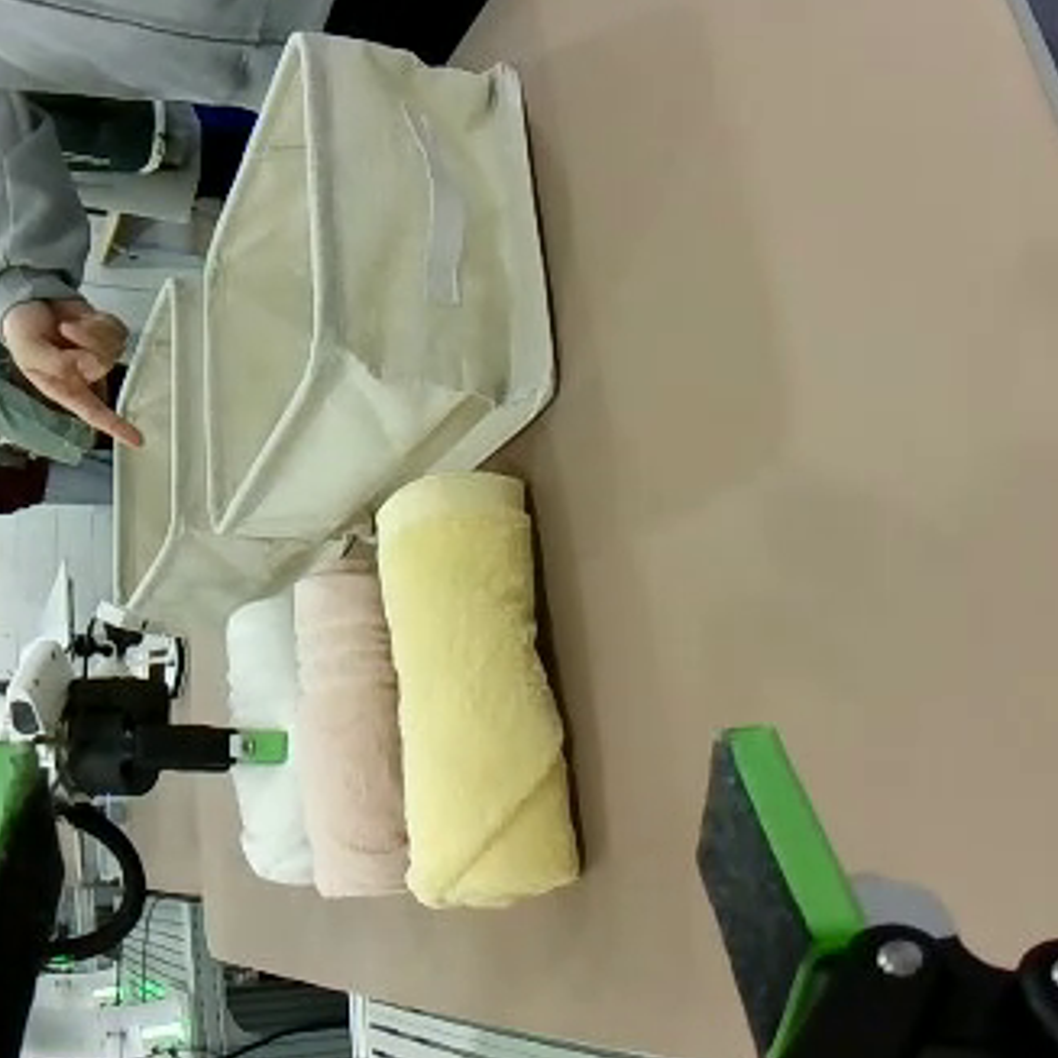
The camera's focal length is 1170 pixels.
### I need the width of the yellow towel at (486, 778). No need to be exact.
75 millimeters

### So how long's the yellow towel at (486, 778)? No need to be exact.
209 millimeters

### distance from camera to the yellow towel at (486, 778)? No need to be exact.
532 millimeters

